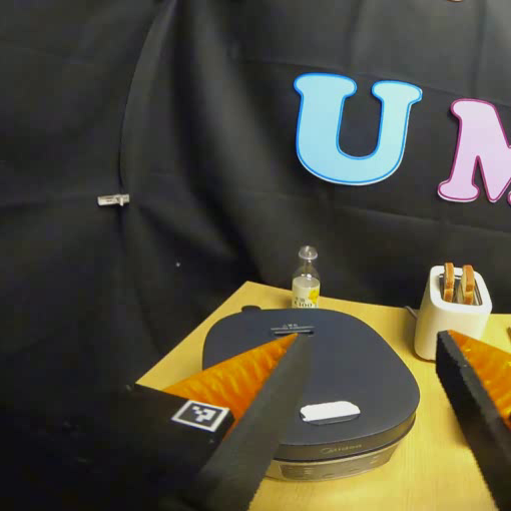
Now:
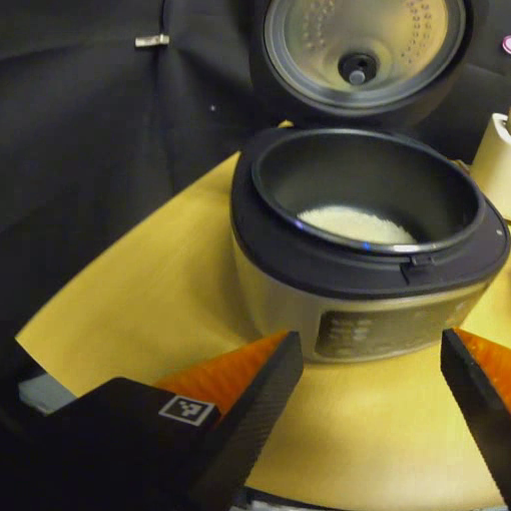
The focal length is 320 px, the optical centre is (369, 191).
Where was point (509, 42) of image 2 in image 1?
[443, 188]
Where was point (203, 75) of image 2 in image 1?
[165, 233]
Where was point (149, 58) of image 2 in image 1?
[113, 215]
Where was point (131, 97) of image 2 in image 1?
[102, 251]
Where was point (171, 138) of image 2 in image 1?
[143, 289]
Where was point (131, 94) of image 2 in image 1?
[102, 249]
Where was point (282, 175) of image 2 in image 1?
hidden
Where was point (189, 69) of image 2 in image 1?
[151, 226]
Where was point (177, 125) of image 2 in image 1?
[147, 278]
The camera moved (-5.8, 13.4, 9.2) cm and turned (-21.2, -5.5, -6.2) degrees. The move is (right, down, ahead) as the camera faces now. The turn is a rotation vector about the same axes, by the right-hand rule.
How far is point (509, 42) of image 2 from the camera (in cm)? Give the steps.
Match in image 1: (443, 188)
Lens distortion: too large to triangulate
Depth ≈ 64.1 cm
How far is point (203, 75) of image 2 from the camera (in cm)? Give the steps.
Match in image 1: (165, 233)
Lens distortion: too large to triangulate
Depth ≈ 74.1 cm
